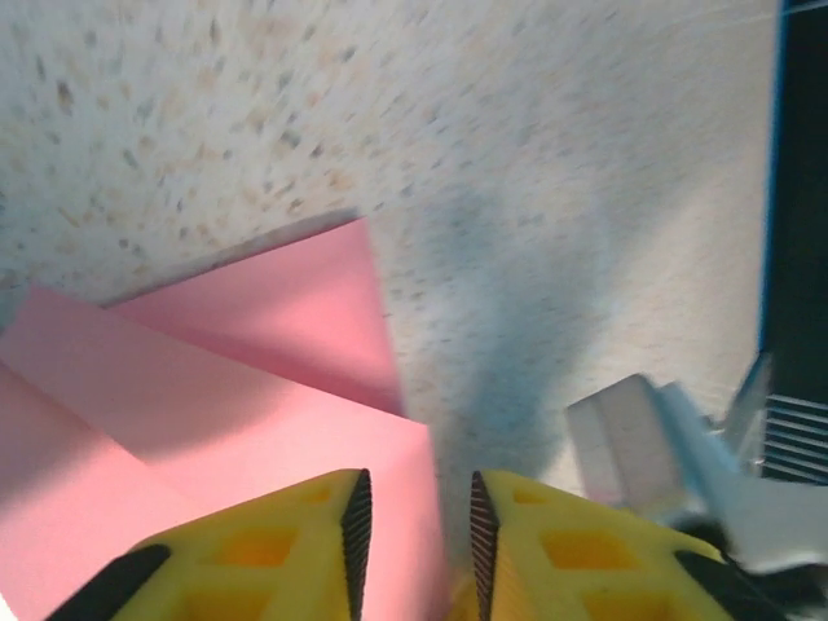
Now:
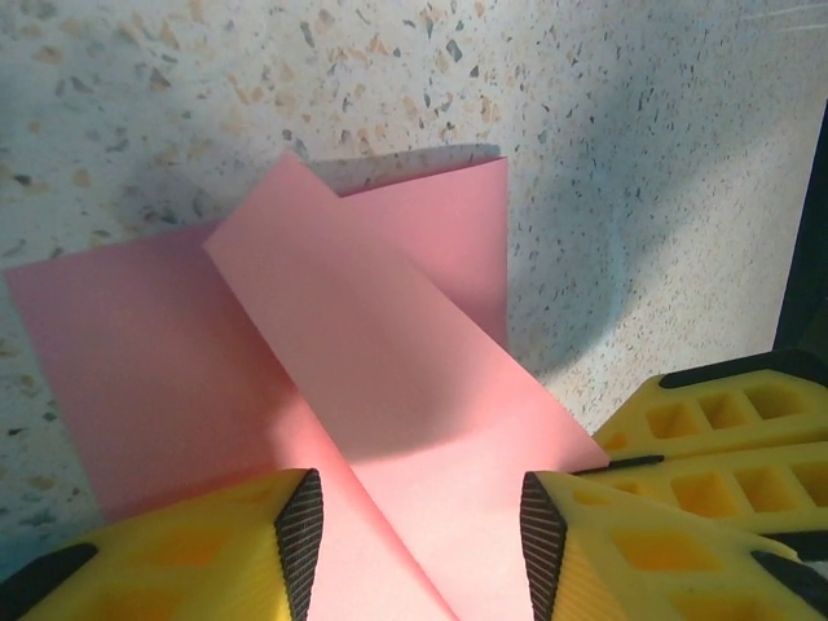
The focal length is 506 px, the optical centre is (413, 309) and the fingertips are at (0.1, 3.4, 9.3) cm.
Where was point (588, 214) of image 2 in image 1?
[479, 248]
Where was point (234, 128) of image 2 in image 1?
[69, 248]
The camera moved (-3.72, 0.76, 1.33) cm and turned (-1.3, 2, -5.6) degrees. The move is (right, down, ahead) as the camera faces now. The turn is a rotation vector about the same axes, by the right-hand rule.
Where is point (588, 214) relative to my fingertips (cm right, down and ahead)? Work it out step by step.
Same point in image 1: (479, 248)
Lens distortion: small
Without the rotation = (479, 248) rotated by (1.3, -2, 5.6) degrees = (467, 242)
Parallax in x = 467 - 588 = -121 px
Pixels from centre = 467 - 413 = 54 px
Depth = (focal length · move right - pixels from centre · move ahead) / parallax = (506 · (-3.72) - 54 · 1.33) / (-121) = (-1882.32 - 71.82) / (-121) = -1954.14 / (-121) = 16.1 cm
Right of the camera = (x - centre x) · depth / focal length = (588 - 413) · 16.1 / 506 = 5.6 cm
Down from the camera = (y - centre y) · depth / focal length = (214 - 309) · 16.1 / 506 = -3.0 cm
From the fingertips = (right, down, depth) - fingertips = (5.6, -3.0, 16.1) - (0.1, 3.4, 9.3) = (5.5, -6.4, 6.8) cm
Between the fingers? no
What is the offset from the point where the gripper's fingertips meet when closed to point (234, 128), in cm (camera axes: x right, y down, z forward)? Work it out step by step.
Same point in image 1: (69, 248)
Lens distortion: small
Without the rotation = (69, 248) rotated by (1.3, -2, 5.6) degrees = (50, 200)
Parallax in x = 50 - 234 = -184 px
Pixels from centre = 50 - 413 = -363 px
Depth = (focal length · move right - pixels from centre · move ahead) / parallax = (506 · (-3.72) - (-363) · 1.33) / (-184) = (-1882.32 - (-482.79)) / (-184) = -1399.53 / (-184) = 7.6 cm
Right of the camera = (x - centre x) · depth / focal length = (234 - 413) · 7.6 / 506 = -2.7 cm
Down from the camera = (y - centre y) · depth / focal length = (128 - 309) · 7.6 / 506 = -2.7 cm
From the fingertips = (right, down, depth) - fingertips = (-2.7, -2.7, 7.6) - (0.1, 3.4, 9.3) = (-2.8, -6.1, -1.7) cm
Between the fingers? no
